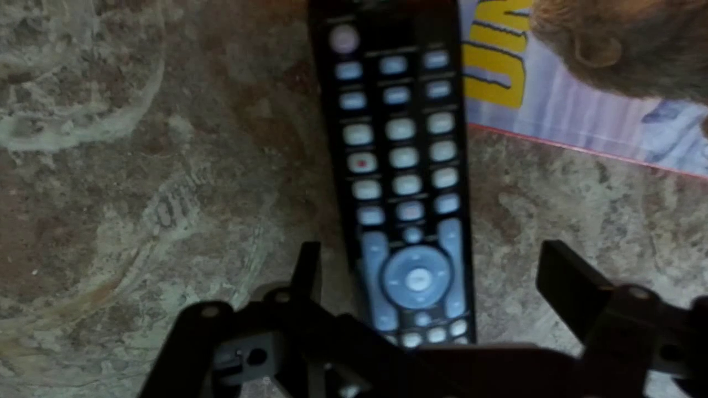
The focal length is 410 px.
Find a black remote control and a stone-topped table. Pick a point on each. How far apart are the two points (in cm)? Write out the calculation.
Black remote control: at (401, 144), depth ~ 13.3 cm
Stone-topped table: at (183, 210), depth ~ 16.8 cm
Gap in the image plane ~ 9.0 cm
Depth gap = 16.8 - 13.3 = 3.5 cm
Total distance = sqrt(gap in the image plane**2 + depth gap**2) = sqrt(9.0**2 + 3.5**2) = 9.7 cm
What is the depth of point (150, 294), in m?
0.181
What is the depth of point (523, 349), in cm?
9.6
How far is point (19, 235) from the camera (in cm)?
17.0
